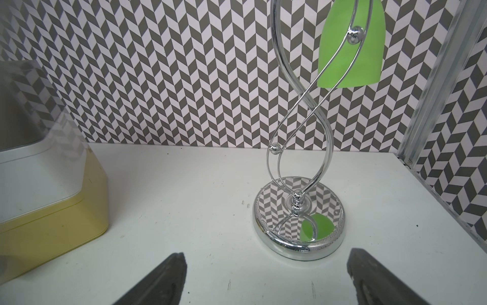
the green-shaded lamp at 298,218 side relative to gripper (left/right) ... Right.
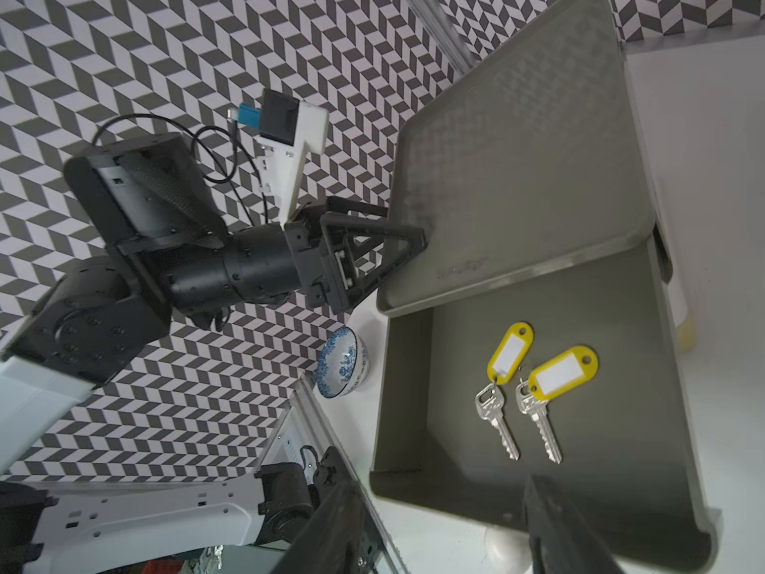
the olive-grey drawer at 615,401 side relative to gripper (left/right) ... Right.
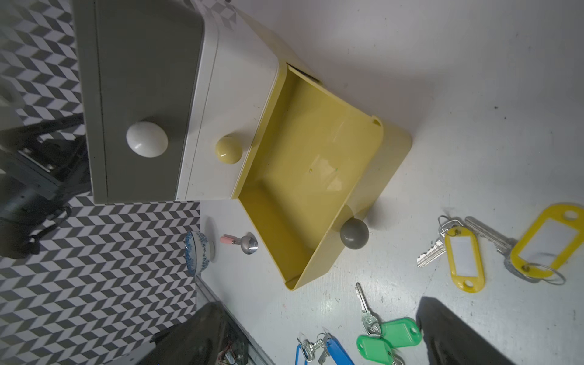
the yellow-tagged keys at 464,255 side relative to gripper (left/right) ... Right.
